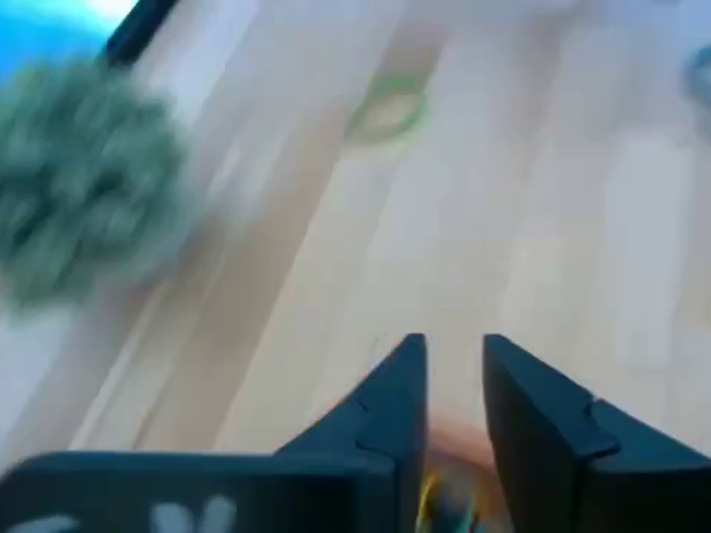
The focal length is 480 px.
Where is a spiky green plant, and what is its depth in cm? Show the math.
Location: (57, 209)
Edge pixels: (25, 69), (70, 298)
Apparent span = √((70 - 25)² + (298 - 69)²) = 233 px
Physical span ≈ 12.3 cm
Depth = focal length · physical span / apparent span = 480 · 12.3 / 233 = 25.3 cm
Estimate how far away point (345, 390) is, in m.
0.282
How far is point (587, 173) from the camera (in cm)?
31.7
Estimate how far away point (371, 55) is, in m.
0.399
